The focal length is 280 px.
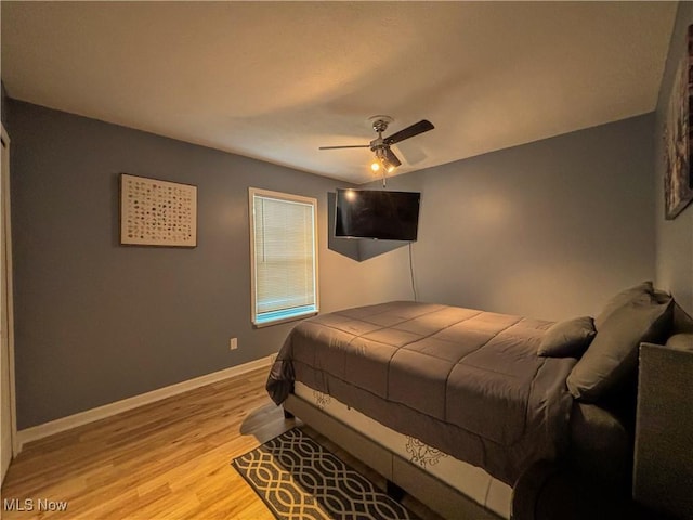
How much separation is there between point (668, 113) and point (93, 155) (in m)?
3.98

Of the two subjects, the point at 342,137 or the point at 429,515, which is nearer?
the point at 429,515

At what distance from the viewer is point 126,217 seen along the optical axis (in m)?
2.40

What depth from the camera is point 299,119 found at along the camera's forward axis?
93.4 inches

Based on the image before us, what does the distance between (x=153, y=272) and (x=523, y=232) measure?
3795mm

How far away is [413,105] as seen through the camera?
2.17 meters

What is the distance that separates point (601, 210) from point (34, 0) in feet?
13.2

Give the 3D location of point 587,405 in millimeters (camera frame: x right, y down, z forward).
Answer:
(904, 547, 1033)

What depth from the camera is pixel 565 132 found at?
2.69 m

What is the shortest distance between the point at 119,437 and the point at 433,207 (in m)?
3.92

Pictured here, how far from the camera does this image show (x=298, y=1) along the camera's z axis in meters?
1.25

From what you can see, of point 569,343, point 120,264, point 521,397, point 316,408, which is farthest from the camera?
point 120,264

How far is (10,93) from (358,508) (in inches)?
136

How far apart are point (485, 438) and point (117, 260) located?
2.96m

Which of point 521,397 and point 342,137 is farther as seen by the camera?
point 342,137

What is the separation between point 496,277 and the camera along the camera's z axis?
3215 mm

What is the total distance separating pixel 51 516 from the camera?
1.43 meters

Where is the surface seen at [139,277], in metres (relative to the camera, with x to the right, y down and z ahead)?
(-1.89, 0.16, 2.51)

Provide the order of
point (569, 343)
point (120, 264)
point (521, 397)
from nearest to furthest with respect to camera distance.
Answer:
point (521, 397)
point (569, 343)
point (120, 264)

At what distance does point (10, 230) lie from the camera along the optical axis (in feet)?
6.17

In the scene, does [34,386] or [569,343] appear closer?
[569,343]

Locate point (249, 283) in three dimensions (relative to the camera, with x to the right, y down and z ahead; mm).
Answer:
(-1152, 277, 3271)

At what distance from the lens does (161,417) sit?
7.54ft
